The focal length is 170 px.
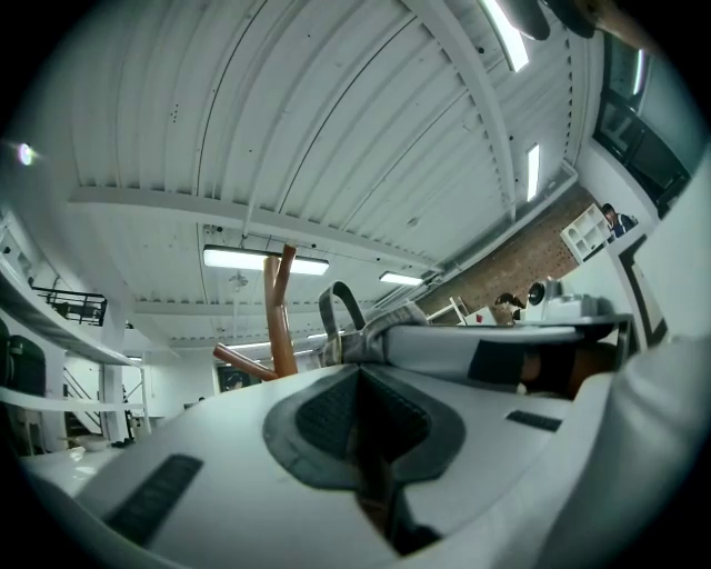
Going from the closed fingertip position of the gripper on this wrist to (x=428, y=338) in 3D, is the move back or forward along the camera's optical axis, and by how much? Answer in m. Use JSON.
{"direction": "back", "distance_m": 0.031}

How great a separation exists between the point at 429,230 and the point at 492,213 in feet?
4.792

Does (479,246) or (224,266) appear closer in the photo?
(224,266)

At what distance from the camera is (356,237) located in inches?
76.72

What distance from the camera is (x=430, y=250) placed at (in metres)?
2.945

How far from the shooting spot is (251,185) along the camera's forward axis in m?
1.078

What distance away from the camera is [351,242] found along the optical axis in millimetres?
1831

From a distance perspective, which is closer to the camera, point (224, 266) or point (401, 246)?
point (224, 266)

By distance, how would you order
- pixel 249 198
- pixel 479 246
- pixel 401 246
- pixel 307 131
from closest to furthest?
pixel 307 131 < pixel 249 198 < pixel 401 246 < pixel 479 246

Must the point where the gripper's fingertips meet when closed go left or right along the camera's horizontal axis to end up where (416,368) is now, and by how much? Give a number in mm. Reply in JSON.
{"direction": "right", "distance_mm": 23}

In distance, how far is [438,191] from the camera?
1.749 meters

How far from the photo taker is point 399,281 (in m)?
2.747

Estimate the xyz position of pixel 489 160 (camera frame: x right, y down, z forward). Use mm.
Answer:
(1630, -1528, 1440)

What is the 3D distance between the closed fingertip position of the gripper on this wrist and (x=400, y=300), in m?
4.230

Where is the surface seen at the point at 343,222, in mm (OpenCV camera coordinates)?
(-136, -685, 1773)

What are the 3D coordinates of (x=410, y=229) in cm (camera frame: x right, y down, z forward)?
(76.6, -78.5, 223.8)

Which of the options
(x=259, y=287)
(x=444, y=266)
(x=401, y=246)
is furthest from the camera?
(x=444, y=266)

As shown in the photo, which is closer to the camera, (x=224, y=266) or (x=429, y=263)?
(x=224, y=266)

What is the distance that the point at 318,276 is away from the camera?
8.375ft

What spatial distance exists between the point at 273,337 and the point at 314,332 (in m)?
4.398

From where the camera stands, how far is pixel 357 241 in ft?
6.297

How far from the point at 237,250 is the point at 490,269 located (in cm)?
430.6

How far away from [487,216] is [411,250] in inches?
63.41

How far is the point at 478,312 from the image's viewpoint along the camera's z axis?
108.85 inches

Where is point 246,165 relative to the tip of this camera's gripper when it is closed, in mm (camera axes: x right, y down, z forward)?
(-804, -923, 818)

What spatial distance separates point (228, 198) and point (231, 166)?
0.279 meters

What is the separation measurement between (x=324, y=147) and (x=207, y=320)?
10.761ft
